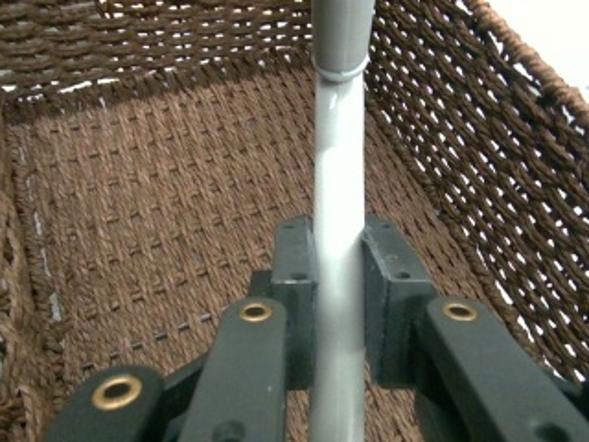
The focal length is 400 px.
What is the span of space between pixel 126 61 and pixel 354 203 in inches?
9.22

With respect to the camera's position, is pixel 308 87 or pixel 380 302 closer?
pixel 380 302

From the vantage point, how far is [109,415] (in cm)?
5.3

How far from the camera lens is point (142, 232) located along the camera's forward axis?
234mm

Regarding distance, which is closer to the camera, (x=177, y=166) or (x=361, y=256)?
(x=361, y=256)

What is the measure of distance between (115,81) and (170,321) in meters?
0.176

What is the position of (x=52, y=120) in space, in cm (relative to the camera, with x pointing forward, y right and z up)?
(26.3, -15.9, 6.6)

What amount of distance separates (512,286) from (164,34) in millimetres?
274

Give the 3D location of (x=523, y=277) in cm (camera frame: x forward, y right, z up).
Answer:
(22.5, 13.1, -3.2)

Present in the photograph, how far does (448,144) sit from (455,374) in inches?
8.70

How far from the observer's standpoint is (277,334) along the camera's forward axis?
6.6 centimetres

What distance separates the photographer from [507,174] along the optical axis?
0.712 feet

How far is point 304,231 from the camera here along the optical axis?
0.104 m

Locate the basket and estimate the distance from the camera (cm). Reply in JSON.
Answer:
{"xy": [138, 201], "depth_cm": 24.3}

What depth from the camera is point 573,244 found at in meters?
0.192

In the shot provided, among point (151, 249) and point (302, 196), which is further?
point (302, 196)

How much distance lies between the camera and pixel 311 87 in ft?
1.044

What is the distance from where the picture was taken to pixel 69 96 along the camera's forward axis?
0.271 metres
